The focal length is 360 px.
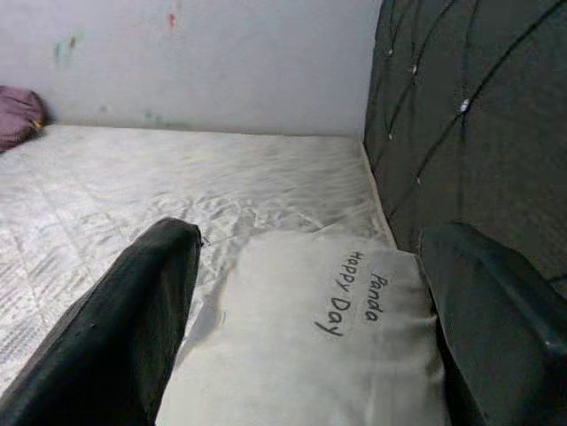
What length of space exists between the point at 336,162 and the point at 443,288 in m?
1.034

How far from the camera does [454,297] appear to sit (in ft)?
0.288

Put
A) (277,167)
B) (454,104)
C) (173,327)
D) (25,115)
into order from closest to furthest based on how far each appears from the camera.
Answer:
(173,327), (454,104), (277,167), (25,115)

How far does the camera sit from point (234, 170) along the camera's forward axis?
106.3 cm

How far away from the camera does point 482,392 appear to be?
0.076 meters

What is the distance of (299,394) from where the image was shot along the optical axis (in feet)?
1.106

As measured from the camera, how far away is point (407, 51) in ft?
2.448

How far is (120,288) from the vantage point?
0.216 feet

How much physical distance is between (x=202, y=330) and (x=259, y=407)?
0.138 metres

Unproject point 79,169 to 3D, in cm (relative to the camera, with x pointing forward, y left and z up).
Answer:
(106.5, 60.3, 11.6)

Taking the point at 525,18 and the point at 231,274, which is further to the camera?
the point at 231,274

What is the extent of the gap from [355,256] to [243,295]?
163mm

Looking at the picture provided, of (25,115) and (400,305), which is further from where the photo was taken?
(25,115)

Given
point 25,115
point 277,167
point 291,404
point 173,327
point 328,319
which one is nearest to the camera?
point 173,327

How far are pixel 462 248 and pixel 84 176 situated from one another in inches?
44.60

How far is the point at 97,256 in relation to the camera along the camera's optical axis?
2.413 ft

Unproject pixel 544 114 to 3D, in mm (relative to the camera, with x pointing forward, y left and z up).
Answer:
(315, -224, 82)

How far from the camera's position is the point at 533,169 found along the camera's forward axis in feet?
1.058

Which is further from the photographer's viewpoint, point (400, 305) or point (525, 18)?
point (400, 305)

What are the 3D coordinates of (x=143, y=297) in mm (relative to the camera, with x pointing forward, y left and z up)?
(67, 26, -16)

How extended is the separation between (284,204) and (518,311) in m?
0.845

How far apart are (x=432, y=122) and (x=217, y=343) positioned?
1.501 ft

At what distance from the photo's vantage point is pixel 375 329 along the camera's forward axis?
0.398 meters
